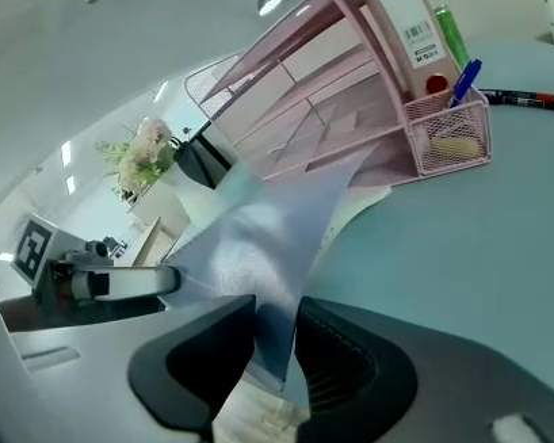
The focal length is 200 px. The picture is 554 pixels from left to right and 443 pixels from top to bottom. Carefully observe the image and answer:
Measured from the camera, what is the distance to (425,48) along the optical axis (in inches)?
5.81

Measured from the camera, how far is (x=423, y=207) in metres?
0.20

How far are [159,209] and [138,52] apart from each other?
244.0cm

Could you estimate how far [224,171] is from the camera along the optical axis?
1053mm

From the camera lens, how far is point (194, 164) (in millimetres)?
882

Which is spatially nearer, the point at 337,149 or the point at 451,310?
the point at 451,310

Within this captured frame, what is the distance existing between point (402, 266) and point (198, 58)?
418.0cm

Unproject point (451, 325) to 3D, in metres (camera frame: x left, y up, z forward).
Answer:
(-0.135, -0.086, 0.124)

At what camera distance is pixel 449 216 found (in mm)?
175

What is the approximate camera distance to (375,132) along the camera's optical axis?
0.681 ft

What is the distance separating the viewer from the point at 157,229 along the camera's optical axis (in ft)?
5.30

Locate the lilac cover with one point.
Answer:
(268, 244)

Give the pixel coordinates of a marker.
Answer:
[526,100]

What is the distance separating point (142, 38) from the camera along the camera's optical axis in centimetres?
193.5

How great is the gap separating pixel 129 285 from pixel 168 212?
1.73 m

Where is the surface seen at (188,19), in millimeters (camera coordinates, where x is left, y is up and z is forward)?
(1602, 3532, 2419)

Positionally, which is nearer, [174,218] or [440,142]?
[440,142]

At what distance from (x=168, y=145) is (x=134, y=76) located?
2985 mm

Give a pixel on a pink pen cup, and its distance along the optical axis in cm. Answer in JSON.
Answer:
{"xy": [447, 137], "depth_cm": 18.7}

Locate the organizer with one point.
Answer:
(344, 117)

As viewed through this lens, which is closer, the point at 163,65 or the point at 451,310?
the point at 451,310
